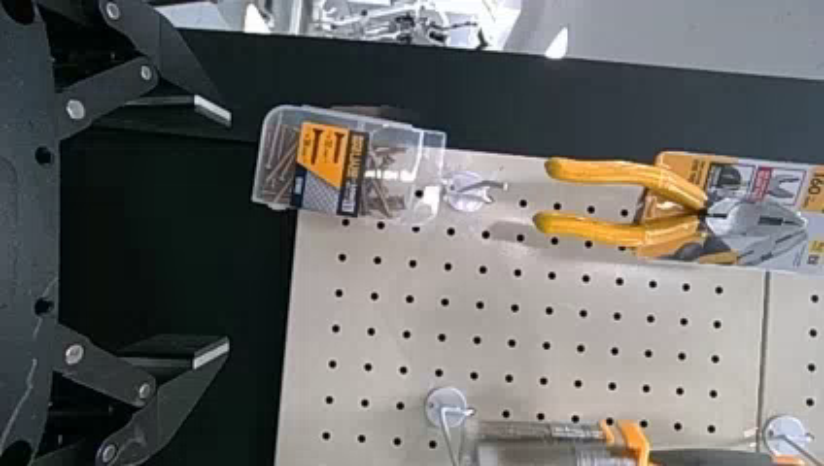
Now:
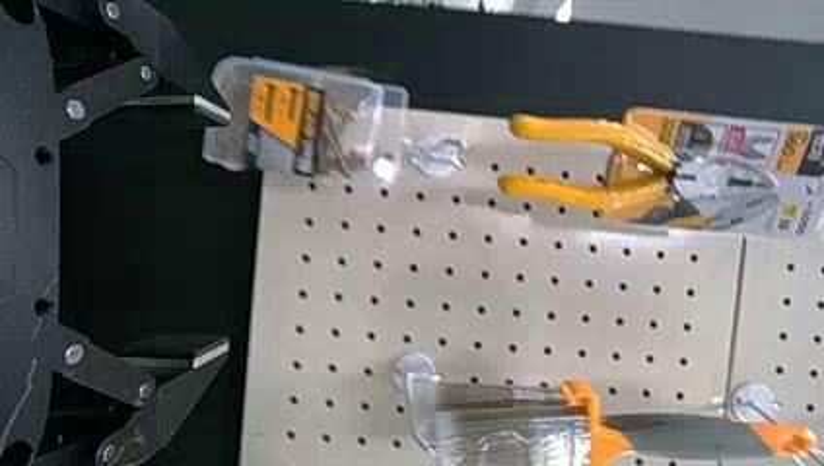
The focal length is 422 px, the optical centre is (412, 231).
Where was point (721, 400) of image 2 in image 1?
[754, 433]
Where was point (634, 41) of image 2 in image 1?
[652, 82]
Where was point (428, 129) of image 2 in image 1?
[459, 167]
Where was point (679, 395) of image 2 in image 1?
[710, 427]
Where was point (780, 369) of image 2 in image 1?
[810, 401]
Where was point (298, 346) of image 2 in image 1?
[330, 381]
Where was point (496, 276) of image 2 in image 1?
[526, 309]
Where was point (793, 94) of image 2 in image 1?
[806, 130]
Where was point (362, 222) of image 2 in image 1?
[394, 257]
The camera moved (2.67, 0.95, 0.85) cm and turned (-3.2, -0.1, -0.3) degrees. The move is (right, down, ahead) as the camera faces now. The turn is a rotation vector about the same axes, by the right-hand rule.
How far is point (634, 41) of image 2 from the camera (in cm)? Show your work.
Same point in image 1: (652, 82)
Lens distortion: small
Without the rotation = (652, 82) rotated by (3.2, 0.1, 0.3) degrees = (659, 56)
Parallax in x = 659 - 634 = 25 px
Pixels from centre = 659 - 412 = 247 px
Depth = (focal length * move right - pixels from centre * move ahead) / parallax = (422 * 2.67 - 247 * 0.85) / 25 = (1126.74 - 209.95) / 25 = 916.79 / 25 = 36.7 cm
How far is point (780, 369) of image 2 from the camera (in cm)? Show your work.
Same point in image 1: (810, 401)
Lens distortion: small
Without the rotation = (810, 401) rotated by (3.2, 0.1, 0.3) degrees = (802, 376)
Parallax in x = 802 - 780 = 22 px
Pixels from centre = 802 - 412 = 390 px
Depth = (focal length * move right - pixels from centre * move ahead) / parallax = (422 * 2.67 - 390 * 0.85) / 22 = (1126.74 - 331.5) / 22 = 795.24 / 22 = 36.1 cm
